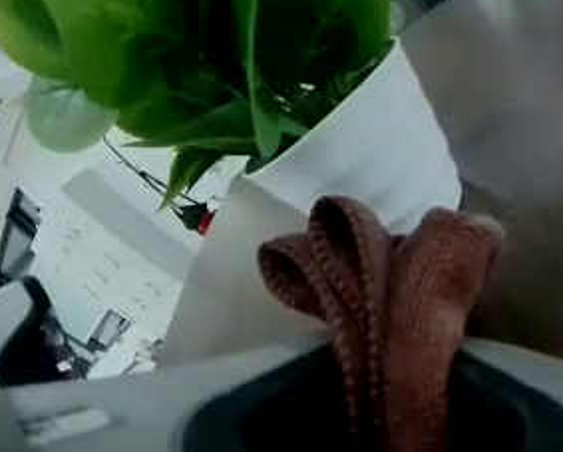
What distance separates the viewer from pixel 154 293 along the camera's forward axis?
2.899 meters

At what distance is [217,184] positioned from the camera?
2633 mm

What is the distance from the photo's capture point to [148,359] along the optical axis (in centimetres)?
376.4

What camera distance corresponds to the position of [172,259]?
288.1 cm

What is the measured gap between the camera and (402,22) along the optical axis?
204.6cm

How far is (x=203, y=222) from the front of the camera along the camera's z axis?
8.364 ft

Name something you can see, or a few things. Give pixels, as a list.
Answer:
- folded reddish-brown cloth [392, 263]
- white flower pot [349, 146]

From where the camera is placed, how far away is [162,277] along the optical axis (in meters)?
2.789

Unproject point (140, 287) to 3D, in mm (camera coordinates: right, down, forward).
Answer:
(-1293, 565, 2859)

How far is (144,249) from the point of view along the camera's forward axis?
107.08 inches
